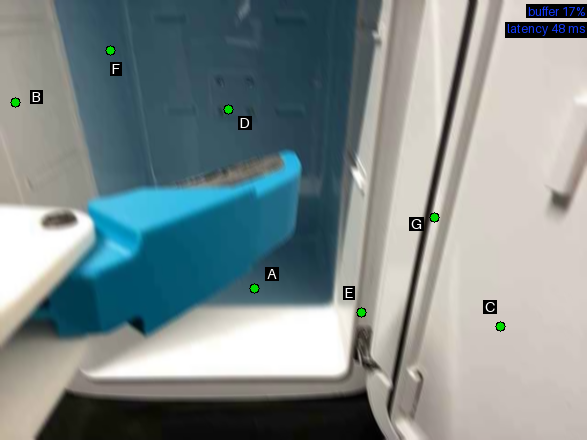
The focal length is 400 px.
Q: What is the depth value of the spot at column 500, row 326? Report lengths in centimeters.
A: 18.9 cm
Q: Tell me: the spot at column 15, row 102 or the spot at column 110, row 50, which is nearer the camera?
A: The spot at column 15, row 102
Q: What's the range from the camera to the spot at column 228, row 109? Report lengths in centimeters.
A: 41.6 cm
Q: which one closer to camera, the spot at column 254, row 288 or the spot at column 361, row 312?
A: The spot at column 361, row 312
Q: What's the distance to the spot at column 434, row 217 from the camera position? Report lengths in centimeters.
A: 20.6 cm
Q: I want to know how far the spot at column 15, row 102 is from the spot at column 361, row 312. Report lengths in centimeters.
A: 25.6 cm
